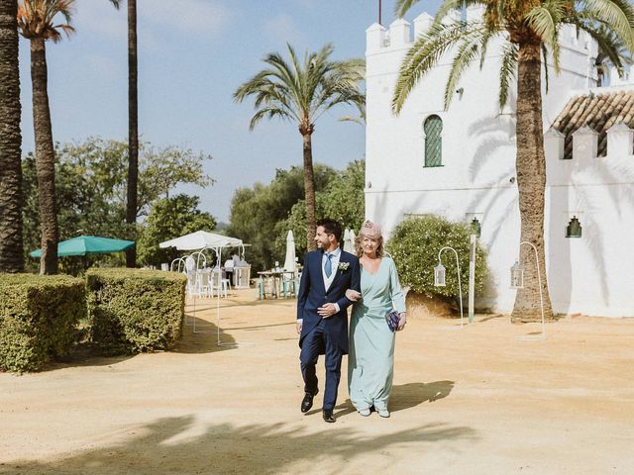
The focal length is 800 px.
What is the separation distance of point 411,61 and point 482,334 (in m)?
6.73

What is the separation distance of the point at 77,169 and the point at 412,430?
107 ft

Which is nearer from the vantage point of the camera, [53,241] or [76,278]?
[76,278]

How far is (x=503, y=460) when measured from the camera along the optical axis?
5926 millimetres

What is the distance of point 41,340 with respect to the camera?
33.2 feet

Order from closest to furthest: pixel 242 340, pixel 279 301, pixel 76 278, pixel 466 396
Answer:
1. pixel 466 396
2. pixel 76 278
3. pixel 242 340
4. pixel 279 301

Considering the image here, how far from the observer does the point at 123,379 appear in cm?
971

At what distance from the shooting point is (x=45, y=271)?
17.1 metres

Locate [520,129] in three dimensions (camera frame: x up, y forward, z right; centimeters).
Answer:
(241, 1764, 452)

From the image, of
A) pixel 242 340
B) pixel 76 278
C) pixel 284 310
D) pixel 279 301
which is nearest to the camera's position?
pixel 76 278

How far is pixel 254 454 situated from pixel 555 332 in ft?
35.1

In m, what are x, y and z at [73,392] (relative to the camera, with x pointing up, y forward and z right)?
(-1.73, 8.85, -2.71)

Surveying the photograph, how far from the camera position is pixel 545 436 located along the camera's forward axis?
6715mm

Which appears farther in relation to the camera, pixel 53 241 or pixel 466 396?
pixel 53 241

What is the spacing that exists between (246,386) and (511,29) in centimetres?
1149

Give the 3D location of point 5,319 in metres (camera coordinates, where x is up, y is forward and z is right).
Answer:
(-1.01, 9.82, -3.85)

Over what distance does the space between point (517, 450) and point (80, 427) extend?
377 centimetres

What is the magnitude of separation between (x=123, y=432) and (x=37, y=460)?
1.06 m

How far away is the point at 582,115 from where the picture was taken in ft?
67.3

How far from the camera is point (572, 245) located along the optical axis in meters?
19.5

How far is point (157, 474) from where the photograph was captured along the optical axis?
220 inches

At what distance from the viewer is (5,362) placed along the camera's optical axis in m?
9.94

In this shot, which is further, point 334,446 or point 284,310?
point 284,310
